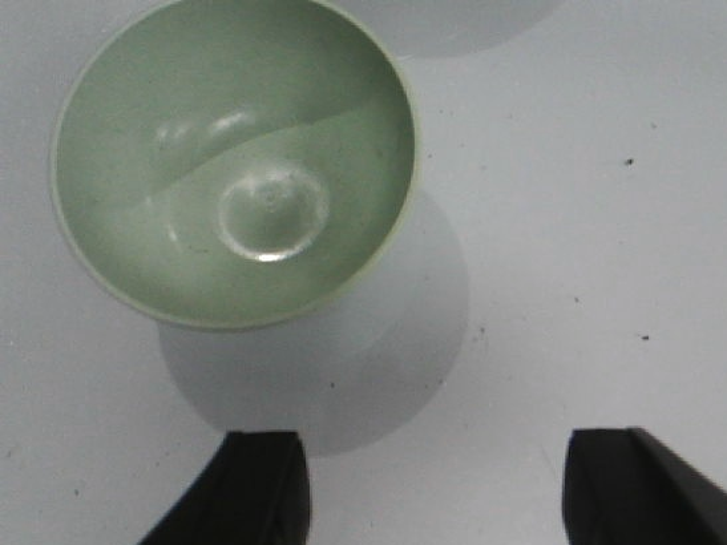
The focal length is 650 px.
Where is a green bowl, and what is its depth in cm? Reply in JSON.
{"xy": [234, 145], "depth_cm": 30.7}
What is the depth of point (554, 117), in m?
0.310
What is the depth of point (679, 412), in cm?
27.8
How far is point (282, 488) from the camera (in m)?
0.097
